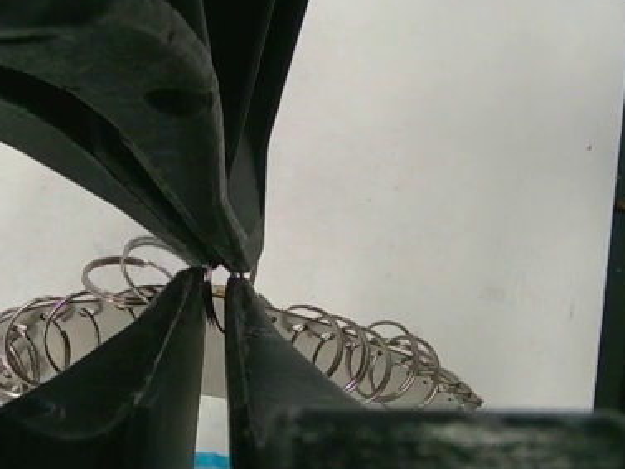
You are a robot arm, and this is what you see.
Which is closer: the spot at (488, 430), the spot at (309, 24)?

spot at (488, 430)

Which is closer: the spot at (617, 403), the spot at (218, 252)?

spot at (218, 252)

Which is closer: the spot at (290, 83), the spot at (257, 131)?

spot at (257, 131)

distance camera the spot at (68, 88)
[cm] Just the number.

7.4

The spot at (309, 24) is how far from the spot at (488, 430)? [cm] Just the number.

56.2

